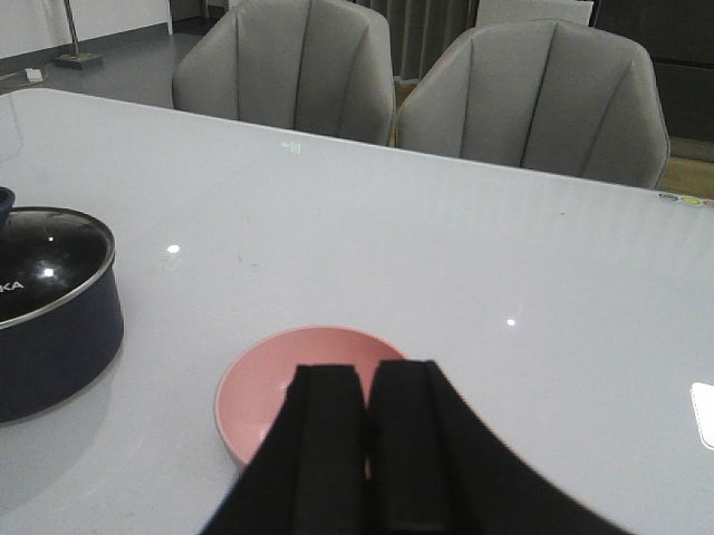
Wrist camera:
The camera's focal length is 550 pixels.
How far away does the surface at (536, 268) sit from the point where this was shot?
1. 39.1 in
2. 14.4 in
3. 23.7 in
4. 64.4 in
3
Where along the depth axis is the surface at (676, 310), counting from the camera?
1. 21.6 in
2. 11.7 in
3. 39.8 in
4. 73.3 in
1
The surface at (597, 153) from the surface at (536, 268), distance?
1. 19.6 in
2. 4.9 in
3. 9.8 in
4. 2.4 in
1
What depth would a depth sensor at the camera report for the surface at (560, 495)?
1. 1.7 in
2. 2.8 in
2
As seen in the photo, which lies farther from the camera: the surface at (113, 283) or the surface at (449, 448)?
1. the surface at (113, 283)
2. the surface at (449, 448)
1
